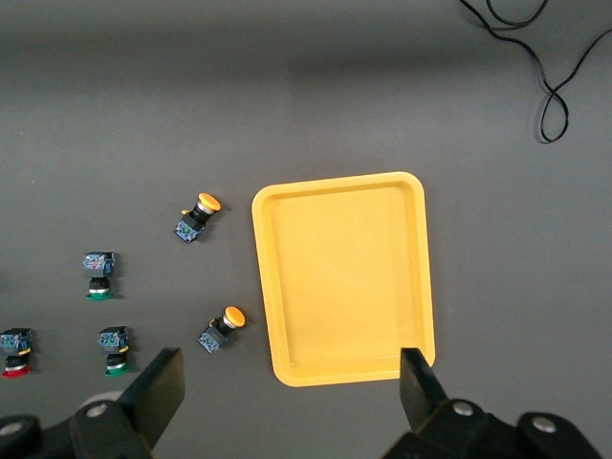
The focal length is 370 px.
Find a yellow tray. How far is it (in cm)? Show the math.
Pixel: (344, 276)
Edges: (335, 178), (356, 381)
Apparent size = √((356 - 335)² + (381 - 178)²) = 204 px
Physical size ≈ 33.3 cm
Distance = focal length × physical size / apparent size = 370 × 33.3 / 204 = 60.4 cm
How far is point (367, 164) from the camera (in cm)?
59.0
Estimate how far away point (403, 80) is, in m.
0.571
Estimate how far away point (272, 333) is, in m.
0.603
